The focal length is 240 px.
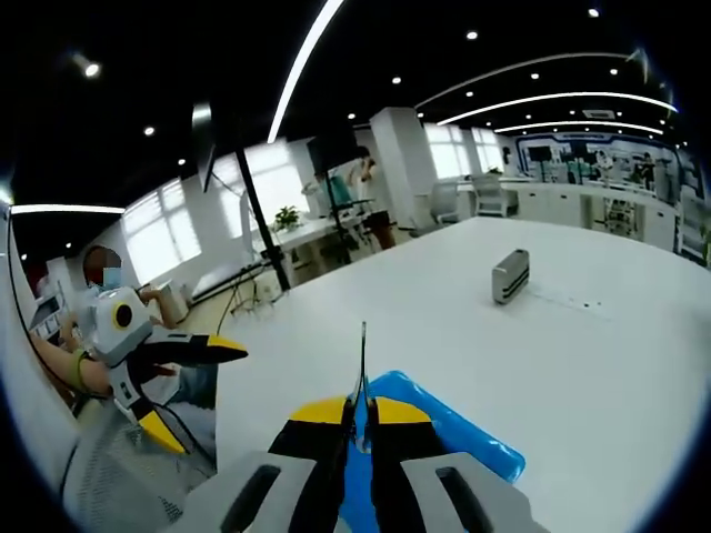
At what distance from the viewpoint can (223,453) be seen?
206 mm

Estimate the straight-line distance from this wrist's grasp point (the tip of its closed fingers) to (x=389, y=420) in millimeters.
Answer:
49

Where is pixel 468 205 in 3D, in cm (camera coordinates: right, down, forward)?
(138.1, -97.7, 260.0)

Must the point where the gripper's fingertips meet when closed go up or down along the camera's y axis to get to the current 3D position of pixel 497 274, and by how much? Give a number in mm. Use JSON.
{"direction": "up", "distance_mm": 77}

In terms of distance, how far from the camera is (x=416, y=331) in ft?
1.205

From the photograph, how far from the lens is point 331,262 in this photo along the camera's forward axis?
2.803m

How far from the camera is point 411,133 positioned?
3.206m

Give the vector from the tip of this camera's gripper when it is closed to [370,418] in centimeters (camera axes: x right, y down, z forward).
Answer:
(0.1, -0.8, -4.3)

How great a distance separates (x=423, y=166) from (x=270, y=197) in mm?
2671

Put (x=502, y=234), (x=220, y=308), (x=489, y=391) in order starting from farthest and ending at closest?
(x=220, y=308), (x=502, y=234), (x=489, y=391)

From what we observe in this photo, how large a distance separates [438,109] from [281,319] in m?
5.211

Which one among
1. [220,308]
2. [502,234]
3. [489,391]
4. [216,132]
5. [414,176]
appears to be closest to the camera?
[489,391]

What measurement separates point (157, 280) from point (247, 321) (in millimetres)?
4165

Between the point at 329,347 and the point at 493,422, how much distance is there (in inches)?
11.15

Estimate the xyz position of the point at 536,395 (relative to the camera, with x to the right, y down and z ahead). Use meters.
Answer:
(0.197, 0.124, 0.183)

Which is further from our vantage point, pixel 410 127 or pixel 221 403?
pixel 410 127

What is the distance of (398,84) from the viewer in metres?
2.521

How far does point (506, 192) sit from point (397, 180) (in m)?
1.908

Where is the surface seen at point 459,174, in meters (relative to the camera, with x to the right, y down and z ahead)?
(2.379, -2.562, 4.725)

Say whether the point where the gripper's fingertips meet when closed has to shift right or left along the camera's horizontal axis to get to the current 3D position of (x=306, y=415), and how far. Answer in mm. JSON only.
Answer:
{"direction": "left", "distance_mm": 24}

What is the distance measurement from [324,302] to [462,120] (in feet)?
20.279

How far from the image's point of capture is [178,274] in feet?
10.735

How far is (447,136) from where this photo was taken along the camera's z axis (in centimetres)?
439.1

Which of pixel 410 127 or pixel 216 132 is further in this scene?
pixel 410 127

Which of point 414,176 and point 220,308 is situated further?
point 414,176

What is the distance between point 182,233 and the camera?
10.408 feet

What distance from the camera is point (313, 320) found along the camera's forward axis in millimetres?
493
